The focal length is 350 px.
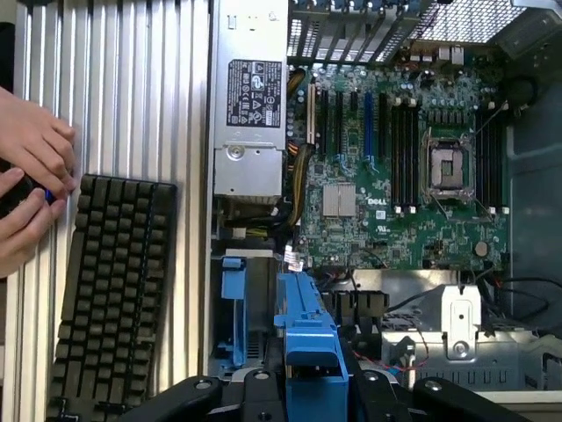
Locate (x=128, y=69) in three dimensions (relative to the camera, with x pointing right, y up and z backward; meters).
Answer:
(-0.216, 0.208, -0.487)

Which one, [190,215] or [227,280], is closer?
[227,280]

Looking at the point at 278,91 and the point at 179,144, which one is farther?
the point at 179,144

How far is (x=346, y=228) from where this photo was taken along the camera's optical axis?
1.561ft

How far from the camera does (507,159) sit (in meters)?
0.492

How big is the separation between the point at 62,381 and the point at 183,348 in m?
0.153

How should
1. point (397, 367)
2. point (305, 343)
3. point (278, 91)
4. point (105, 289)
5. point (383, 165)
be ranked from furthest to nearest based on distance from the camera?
point (383, 165) > point (105, 289) > point (397, 367) > point (278, 91) > point (305, 343)

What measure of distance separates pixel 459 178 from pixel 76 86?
0.558 metres

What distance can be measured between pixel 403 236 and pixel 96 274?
1.362 ft

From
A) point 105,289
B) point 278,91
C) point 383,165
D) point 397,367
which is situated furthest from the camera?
point 383,165

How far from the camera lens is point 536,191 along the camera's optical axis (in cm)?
44.6

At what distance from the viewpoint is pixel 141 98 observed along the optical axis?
0.487 meters

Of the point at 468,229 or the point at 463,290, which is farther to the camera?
the point at 468,229

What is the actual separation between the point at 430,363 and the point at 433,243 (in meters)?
0.166

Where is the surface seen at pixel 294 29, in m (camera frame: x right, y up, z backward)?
(0.017, 0.219, -0.405)

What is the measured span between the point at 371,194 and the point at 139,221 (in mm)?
313

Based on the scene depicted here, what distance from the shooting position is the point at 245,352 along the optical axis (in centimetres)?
36.7

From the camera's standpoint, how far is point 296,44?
439 mm

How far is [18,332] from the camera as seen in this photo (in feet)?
1.519

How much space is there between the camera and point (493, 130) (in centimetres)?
49.2

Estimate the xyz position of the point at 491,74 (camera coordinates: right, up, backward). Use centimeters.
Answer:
(30.6, 20.4, -49.5)

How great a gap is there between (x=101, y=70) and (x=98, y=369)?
1.340 ft

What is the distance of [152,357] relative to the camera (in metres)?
0.454
